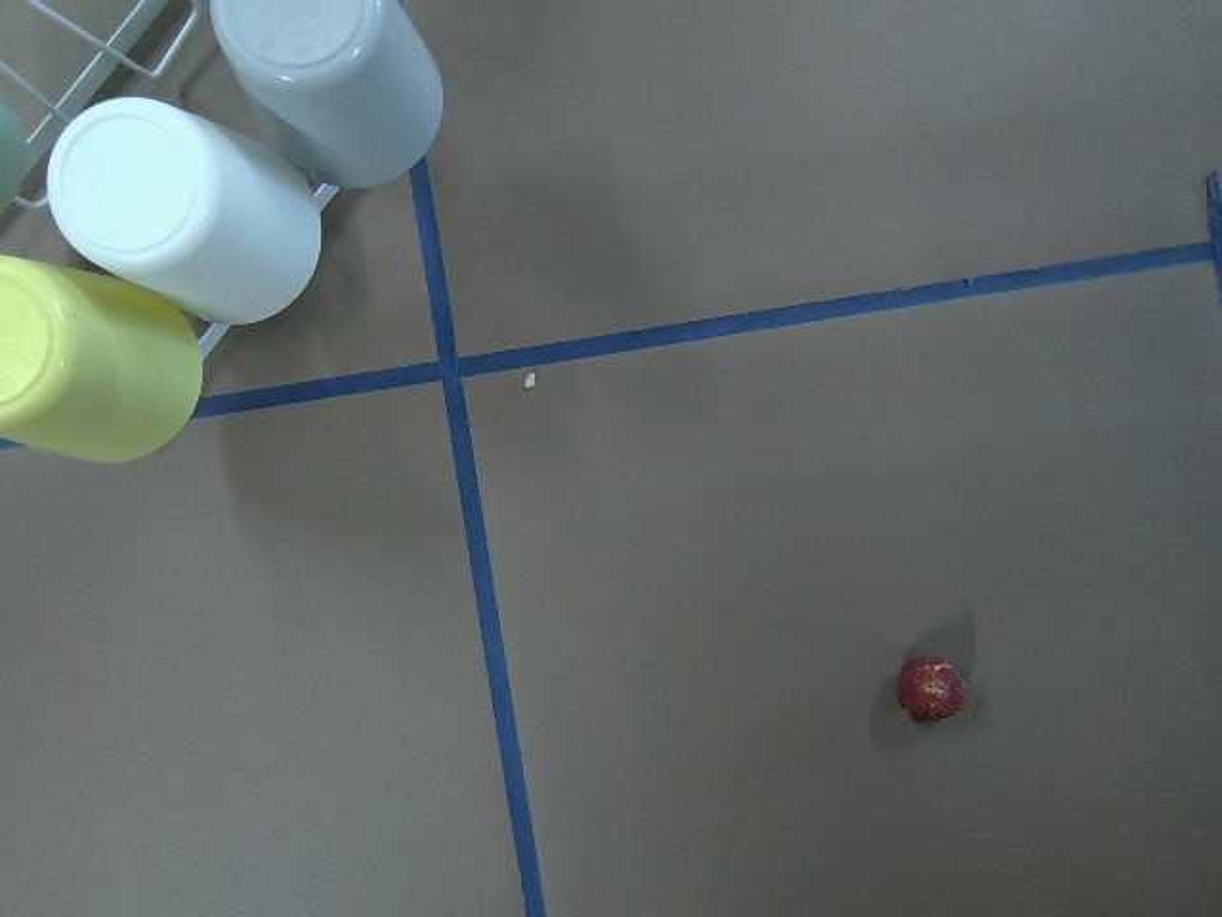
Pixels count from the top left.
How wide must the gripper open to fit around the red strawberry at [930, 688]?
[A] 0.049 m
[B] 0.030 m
B

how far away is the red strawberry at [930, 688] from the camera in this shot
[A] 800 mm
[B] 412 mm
B

